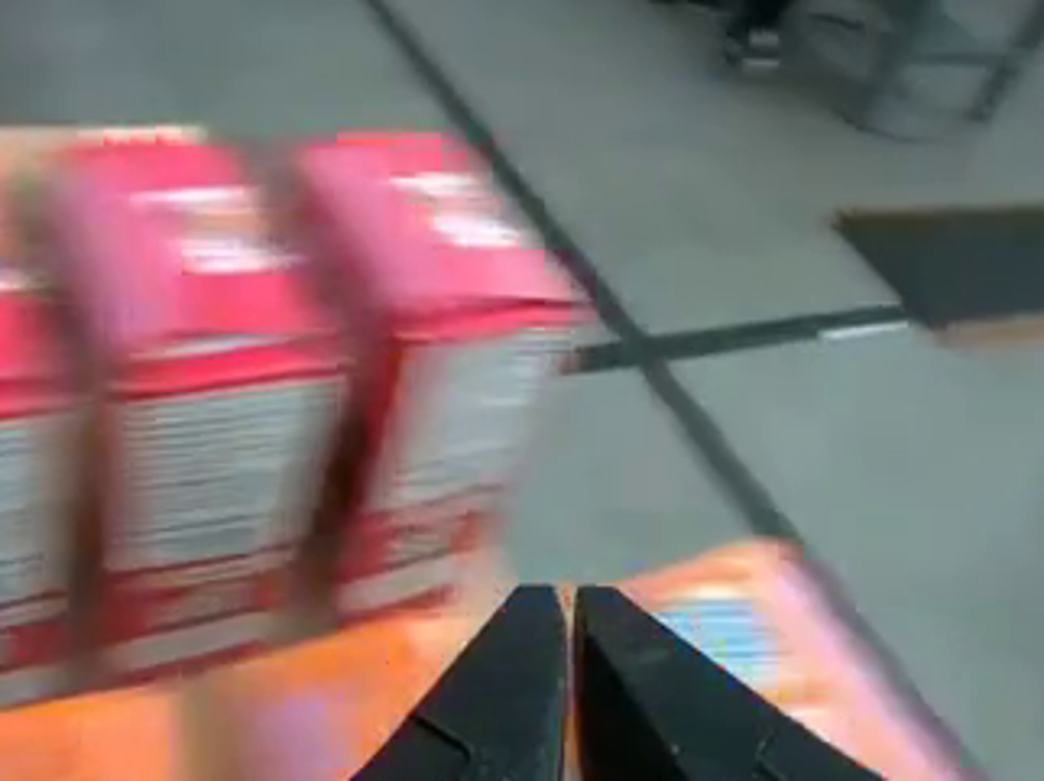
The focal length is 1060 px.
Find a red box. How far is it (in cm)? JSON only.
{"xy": [468, 312], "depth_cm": 22.9}
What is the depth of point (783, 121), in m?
2.870
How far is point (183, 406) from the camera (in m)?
0.200
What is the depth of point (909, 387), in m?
2.155
